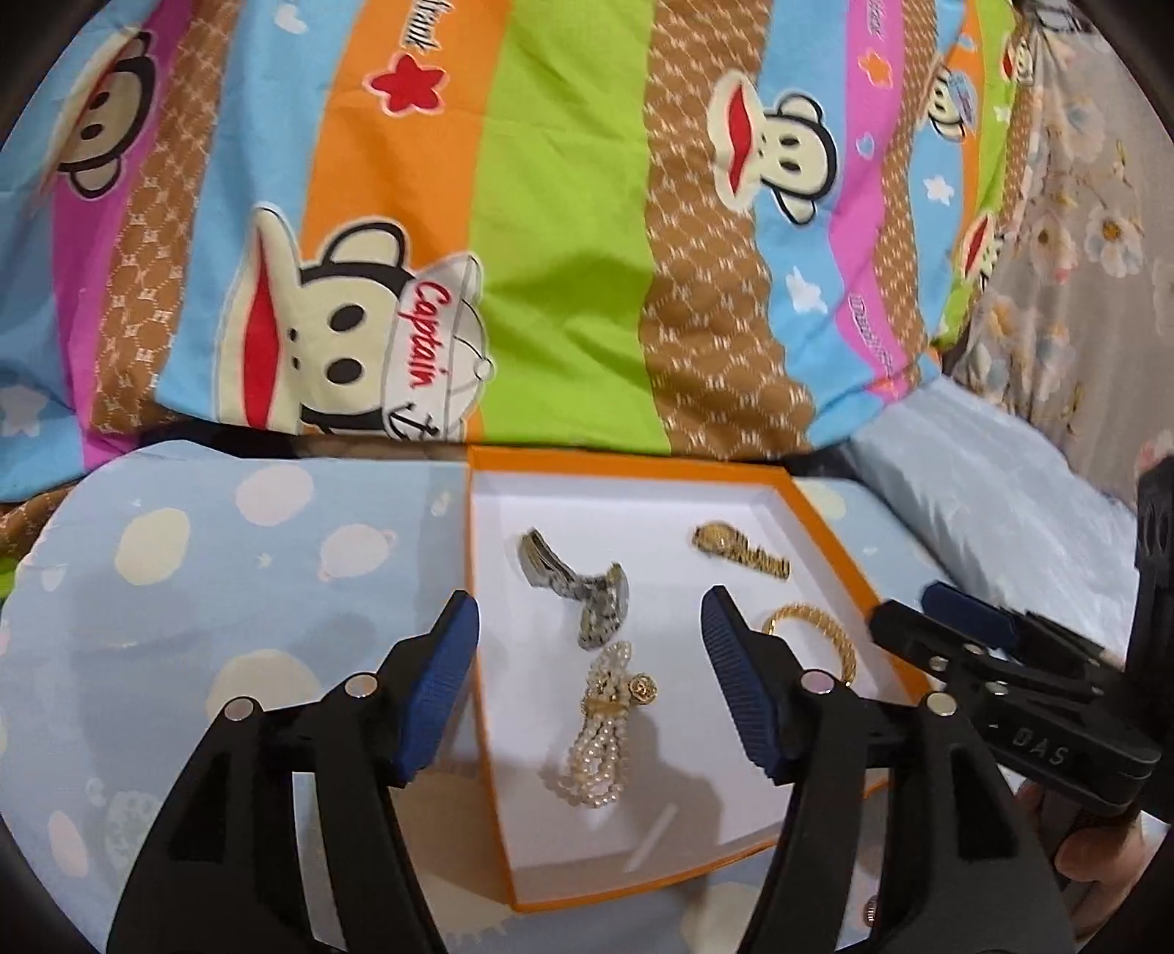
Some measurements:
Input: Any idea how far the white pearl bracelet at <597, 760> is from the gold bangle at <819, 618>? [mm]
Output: approximately 151 mm
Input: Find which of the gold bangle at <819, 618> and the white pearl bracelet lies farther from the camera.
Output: the gold bangle
